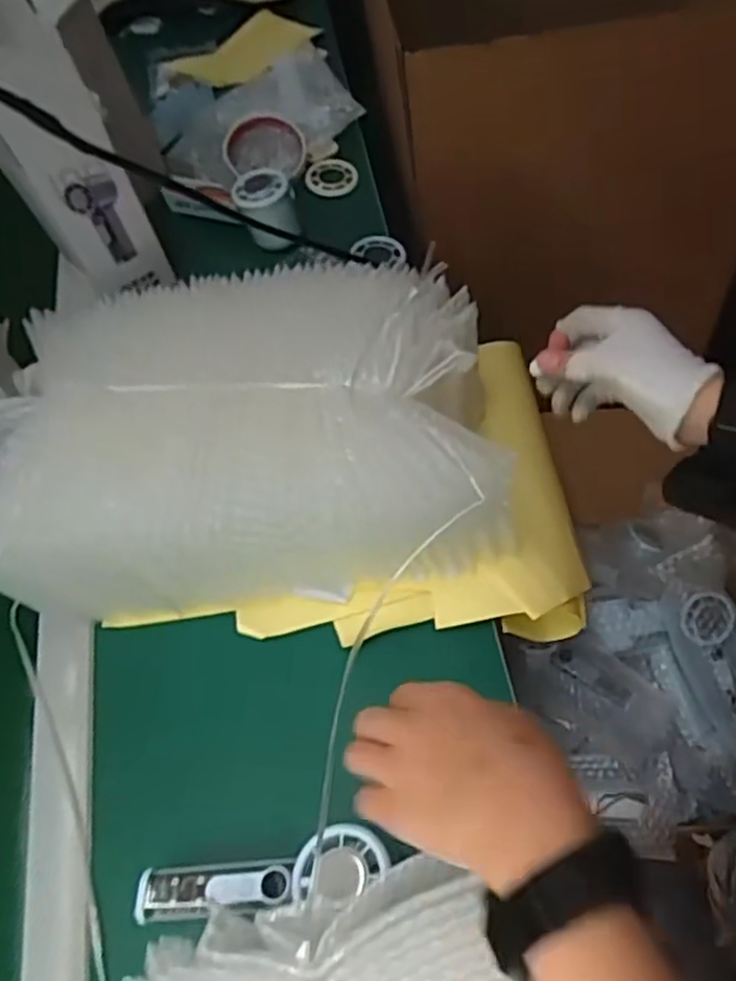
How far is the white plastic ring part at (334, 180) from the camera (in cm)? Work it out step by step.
Edge pixels: (304, 177), (359, 177)
Physical size ~ 6.2 cm
Size in pixels = 359 - 304 = 55 px
Focal length ~ 720 px
Distance = focal length * physical size / size in pixels = 720 * 6.2 / 55 = 81.2 cm
